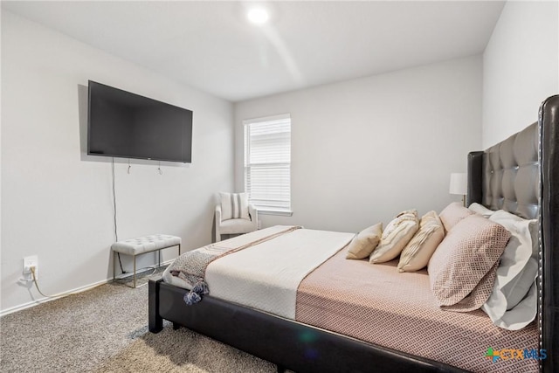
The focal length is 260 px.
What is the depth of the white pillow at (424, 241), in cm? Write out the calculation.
Endpoints: (435, 211), (400, 271)
Actual span ≈ 41.8 cm
Apparent span = √((435 - 400)² + (271 - 211)²) = 69 px
Distance = focal length × actual span / apparent span = 260 × 41.8 / 69 = 157.5 cm
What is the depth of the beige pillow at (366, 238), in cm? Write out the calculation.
Endpoints: (381, 222), (353, 259)
Actual span ≈ 32.8 cm
Apparent span = √((381 - 353)² + (259 - 222)²) = 46 px
Distance = focal length × actual span / apparent span = 260 × 32.8 / 46 = 185.4 cm
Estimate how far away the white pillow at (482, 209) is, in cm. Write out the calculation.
Endpoints: (469, 204), (491, 215)
Actual span ≈ 17.6 cm
Apparent span = √((491 - 469)² + (215 - 204)²) = 25 px
Distance = focal length × actual span / apparent span = 260 × 17.6 / 25 = 183.0 cm
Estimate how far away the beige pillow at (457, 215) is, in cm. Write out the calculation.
Endpoints: (445, 232), (473, 212)
Actual span ≈ 24.4 cm
Apparent span = √((473 - 445)² + (232 - 212)²) = 34 px
Distance = focal length × actual span / apparent span = 260 × 24.4 / 34 = 186.6 cm
